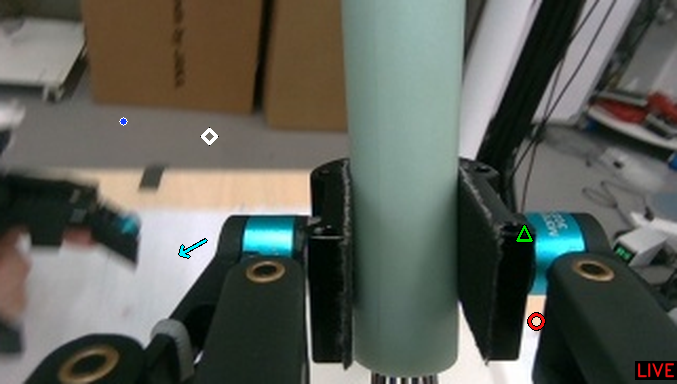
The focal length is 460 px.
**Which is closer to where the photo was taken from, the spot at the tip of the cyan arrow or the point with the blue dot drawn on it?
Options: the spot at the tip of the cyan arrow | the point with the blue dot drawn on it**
the spot at the tip of the cyan arrow

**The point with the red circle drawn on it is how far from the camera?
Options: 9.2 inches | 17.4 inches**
17.4 inches

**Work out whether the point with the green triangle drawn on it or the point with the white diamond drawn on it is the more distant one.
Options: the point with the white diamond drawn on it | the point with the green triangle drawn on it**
the point with the white diamond drawn on it

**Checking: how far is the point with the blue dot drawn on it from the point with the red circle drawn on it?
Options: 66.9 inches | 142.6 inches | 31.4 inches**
66.9 inches

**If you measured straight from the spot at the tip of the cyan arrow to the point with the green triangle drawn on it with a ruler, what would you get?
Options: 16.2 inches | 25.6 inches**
16.2 inches

